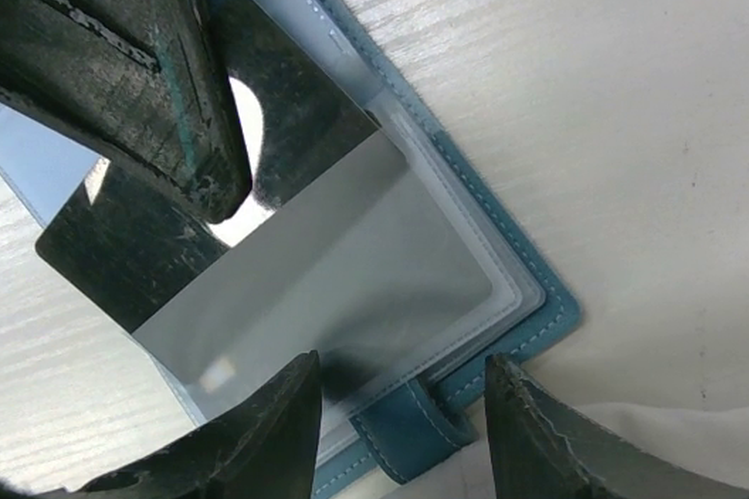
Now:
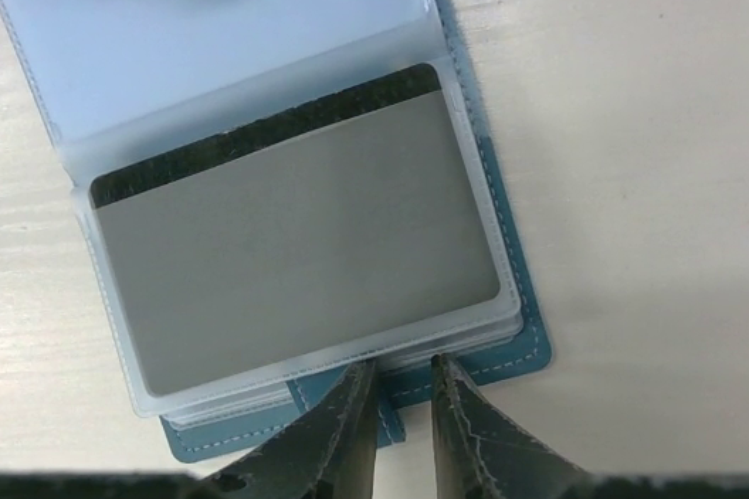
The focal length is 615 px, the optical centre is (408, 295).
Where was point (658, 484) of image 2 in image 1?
on the gripper
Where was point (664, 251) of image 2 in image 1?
[501, 67]
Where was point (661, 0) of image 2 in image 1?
out of view
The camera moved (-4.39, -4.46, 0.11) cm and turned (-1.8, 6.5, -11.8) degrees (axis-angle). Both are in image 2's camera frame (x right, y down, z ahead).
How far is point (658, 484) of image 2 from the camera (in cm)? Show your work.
Match in image 1: it moves with the camera, so can't triangulate
Depth ≈ 3.4 cm
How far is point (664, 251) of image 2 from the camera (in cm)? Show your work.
Match in image 1: (501, 67)
Lens distortion: small
Corrected for the turn = (501, 67) rotated by (1.8, -6.5, 11.8) degrees = (478, 65)
Shift in x = 478 - 664 = -186 px
Pixels from centre = 478 - 408 = 70 px
Depth = (focal length · move right - pixels from centre · move ahead) / shift = (615 · (-4.39) - 70 · 0.11) / (-186) = (-2699.85 - 7.7) / (-186) = -2707.55 / (-186) = 14.6 cm
